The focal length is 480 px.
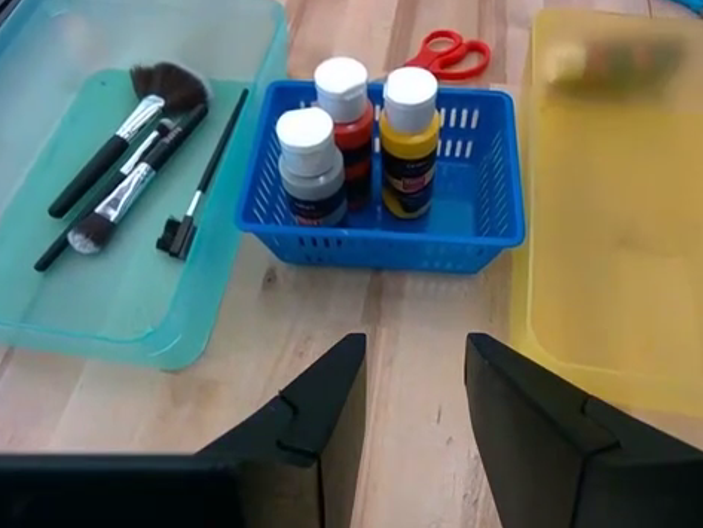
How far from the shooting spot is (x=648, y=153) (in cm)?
34.0

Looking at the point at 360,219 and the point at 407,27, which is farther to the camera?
the point at 407,27

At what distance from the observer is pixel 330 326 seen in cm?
28.8

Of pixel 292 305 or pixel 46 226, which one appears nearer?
pixel 292 305

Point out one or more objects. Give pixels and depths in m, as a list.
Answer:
- blue basket (467, 192): 0.329 m
- green tray (75, 278): 0.311 m

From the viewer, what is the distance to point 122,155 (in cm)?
35.7

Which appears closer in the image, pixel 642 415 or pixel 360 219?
pixel 642 415

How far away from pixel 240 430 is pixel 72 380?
0.864ft

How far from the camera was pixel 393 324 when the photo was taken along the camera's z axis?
28.6 centimetres

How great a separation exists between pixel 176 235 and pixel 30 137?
0.149 meters

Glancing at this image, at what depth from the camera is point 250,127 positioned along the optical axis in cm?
29.6

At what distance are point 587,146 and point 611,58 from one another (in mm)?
64

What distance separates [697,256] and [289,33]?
0.362 metres

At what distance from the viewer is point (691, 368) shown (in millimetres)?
264

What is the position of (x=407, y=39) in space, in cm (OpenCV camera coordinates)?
(4.9, -19.3, 41.3)

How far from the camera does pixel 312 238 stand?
26.3 centimetres

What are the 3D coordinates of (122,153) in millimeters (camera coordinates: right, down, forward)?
(-166, -80, 358)

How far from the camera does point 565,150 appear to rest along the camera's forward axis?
1.133 feet
